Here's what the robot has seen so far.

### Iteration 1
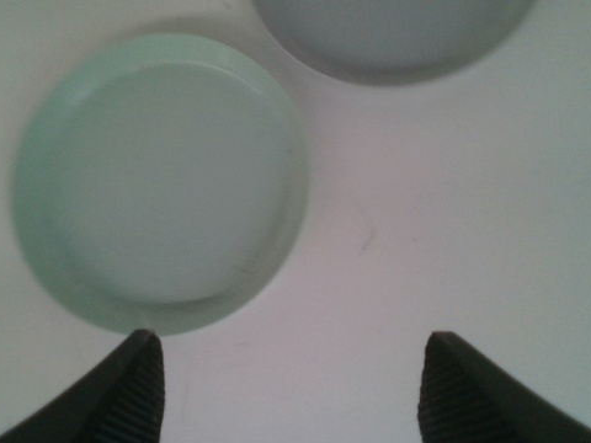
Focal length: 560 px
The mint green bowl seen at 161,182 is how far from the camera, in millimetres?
350 millimeters
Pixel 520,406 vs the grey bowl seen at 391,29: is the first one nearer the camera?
yes
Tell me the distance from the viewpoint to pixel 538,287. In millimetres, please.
332 millimeters
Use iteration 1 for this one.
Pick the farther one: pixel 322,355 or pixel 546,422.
pixel 322,355

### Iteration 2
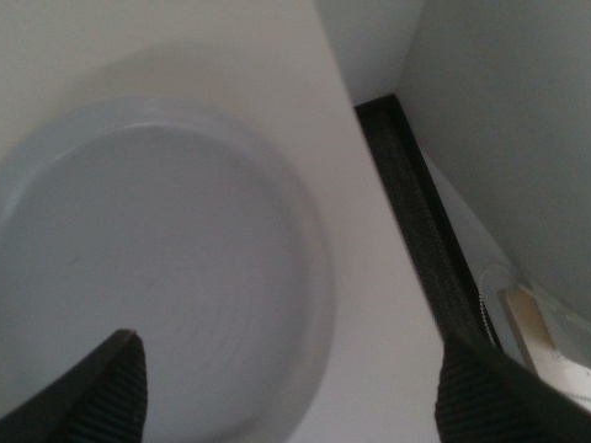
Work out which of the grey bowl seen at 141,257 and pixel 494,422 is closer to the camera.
pixel 494,422
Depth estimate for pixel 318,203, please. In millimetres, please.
268 millimeters

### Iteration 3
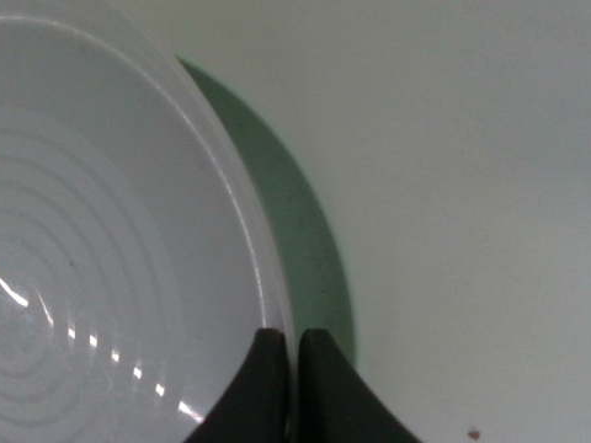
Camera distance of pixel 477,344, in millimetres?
164 millimeters
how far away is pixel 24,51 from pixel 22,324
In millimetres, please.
76 millimeters

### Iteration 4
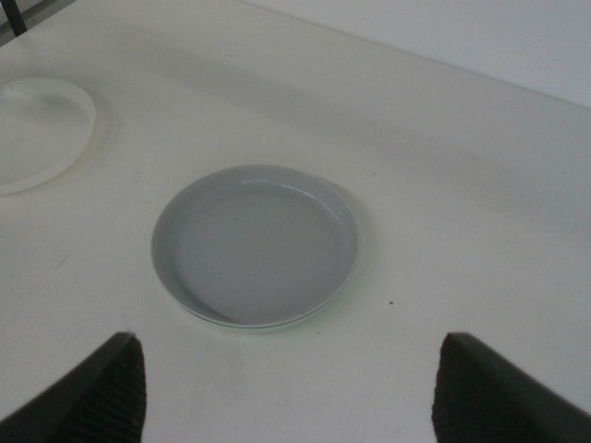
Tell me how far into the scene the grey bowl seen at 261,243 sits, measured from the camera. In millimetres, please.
516 millimeters

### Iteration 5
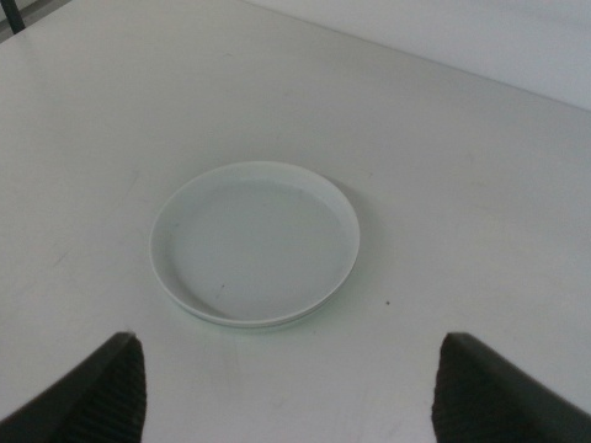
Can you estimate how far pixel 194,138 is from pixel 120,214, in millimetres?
120 millimeters
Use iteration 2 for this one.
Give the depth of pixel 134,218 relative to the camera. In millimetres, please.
274 millimeters
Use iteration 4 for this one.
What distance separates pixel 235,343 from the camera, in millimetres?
457 millimeters
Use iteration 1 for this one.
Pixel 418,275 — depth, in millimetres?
337 millimeters
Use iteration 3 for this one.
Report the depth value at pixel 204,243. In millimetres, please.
146 millimeters
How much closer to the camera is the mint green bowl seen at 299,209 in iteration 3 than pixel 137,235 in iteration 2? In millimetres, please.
98 millimeters
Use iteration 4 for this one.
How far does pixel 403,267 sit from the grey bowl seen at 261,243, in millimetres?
129 millimeters
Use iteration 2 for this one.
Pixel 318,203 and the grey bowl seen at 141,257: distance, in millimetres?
92 millimeters
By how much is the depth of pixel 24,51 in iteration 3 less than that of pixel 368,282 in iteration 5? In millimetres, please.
344 millimeters
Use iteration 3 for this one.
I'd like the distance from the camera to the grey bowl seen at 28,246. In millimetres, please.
155 millimeters
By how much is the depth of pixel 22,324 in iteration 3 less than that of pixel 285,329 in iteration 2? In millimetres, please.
108 millimeters
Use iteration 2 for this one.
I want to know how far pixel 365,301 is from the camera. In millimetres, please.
263 millimeters
